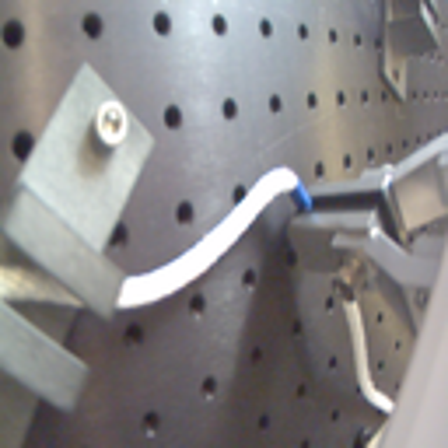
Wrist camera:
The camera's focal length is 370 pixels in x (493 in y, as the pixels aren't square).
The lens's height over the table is 106 millimeters.
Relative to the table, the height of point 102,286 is 28 millimeters.
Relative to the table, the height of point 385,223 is 48 millimeters.
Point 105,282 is 28 millimeters above the table.
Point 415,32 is 20 millimeters above the table.
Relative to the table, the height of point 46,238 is 28 millimeters.
